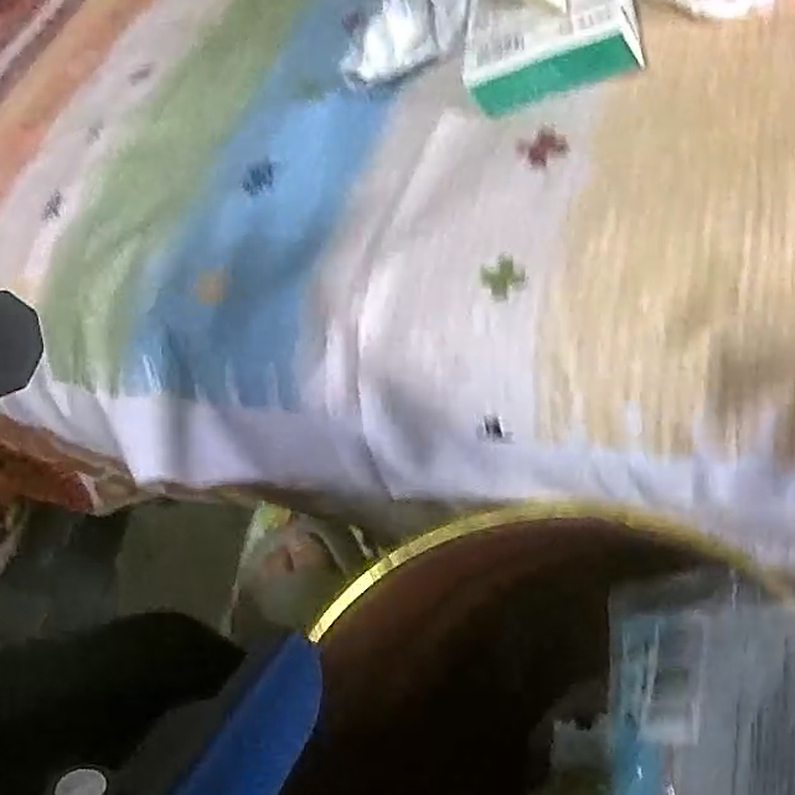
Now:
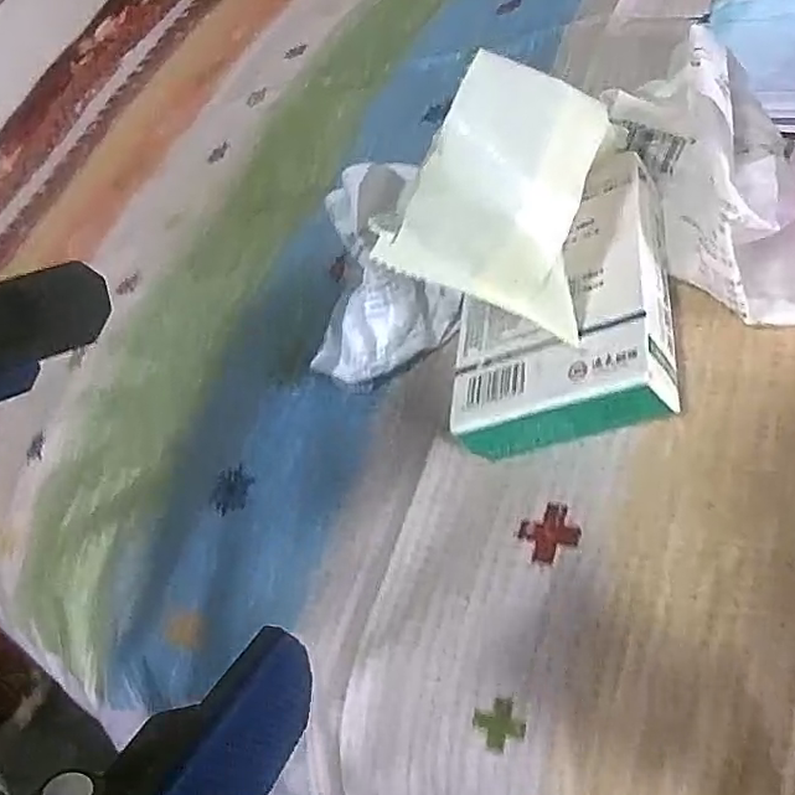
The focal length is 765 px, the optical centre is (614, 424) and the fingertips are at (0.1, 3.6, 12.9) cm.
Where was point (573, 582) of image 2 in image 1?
[563, 174]
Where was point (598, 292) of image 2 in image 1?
out of view
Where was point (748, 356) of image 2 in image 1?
[694, 38]
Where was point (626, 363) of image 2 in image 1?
[604, 20]
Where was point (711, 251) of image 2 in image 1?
out of view
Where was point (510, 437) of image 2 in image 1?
[510, 89]
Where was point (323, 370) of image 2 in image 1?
[350, 71]
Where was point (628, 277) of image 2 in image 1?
out of view
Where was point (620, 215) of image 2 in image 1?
out of view
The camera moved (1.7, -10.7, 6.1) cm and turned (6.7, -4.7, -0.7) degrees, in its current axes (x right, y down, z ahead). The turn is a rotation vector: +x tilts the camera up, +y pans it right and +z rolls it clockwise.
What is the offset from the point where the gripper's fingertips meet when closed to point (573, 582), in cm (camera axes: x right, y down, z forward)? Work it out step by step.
In image 1: (563, 174)
Lens distortion: small
With the camera's turn undone = (563, 174) rotated by (-6.7, 4.7, 0.7) degrees = (629, 270)
Shift in y = 270 − 582 = -312 px
Pixels from centre = 270 − 424 = -154 px
Depth = (focal length × move down − pixels from centre × move ahead) ÷ shift = (765 × (-10.7) − (-154) × 6.1) ÷ (-312) = (-8185.5 − (-939.4)) ÷ (-312) = -7246.1 ÷ (-312) = 23.2 cm
Right of the camera = (x − centre x) × depth ÷ focal length = (573 − 614) × 23.2 ÷ 765 = -1.2 cm
Down from the camera = (y − centre y) × depth ÷ focal length = (582 − 424) × 23.2 ÷ 765 = 4.8 cm
From the fingertips = (right, down, depth) − fingertips = (-1.2, 4.8, 23.2) − (0.1, 3.6, 12.9) = (-1.3, 1.2, 10.3) cm
Between the fingers? no
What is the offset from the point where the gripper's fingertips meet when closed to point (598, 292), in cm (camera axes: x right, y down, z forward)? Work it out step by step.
In image 1: out of view, so can't triangulate
Depth ≈ 23.6 cm
Right of the camera = (x − centre x) × depth ÷ focal length = (598 − 614) × 23.6 ÷ 765 = -0.5 cm
Down from the camera = (y − centre y) × depth ÷ focal length = (292 − 424) × 23.6 ÷ 765 = -4.1 cm
From the fingertips = (right, down, depth) − fingertips = (-0.5, -4.1, 23.6) − (0.1, 3.6, 12.9) = (-0.6, -7.7, 10.7) cm
Between the fingers? no
